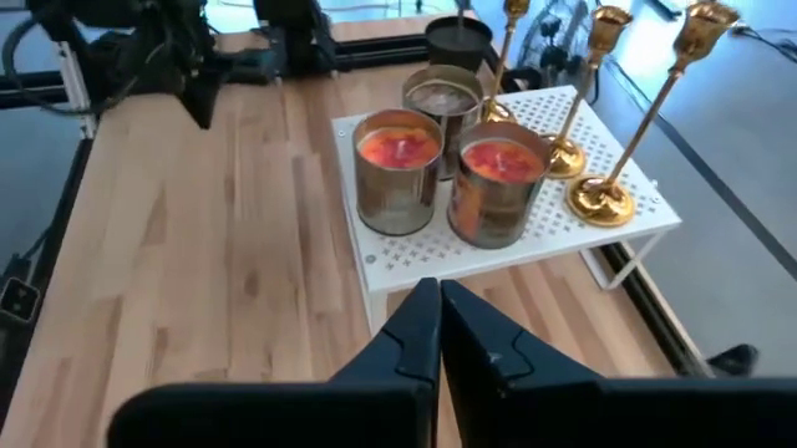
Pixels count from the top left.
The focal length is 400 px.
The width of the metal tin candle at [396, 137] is 6.7 cm.
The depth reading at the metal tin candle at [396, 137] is 34.8 cm.
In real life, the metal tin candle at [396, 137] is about 11.0 cm long.
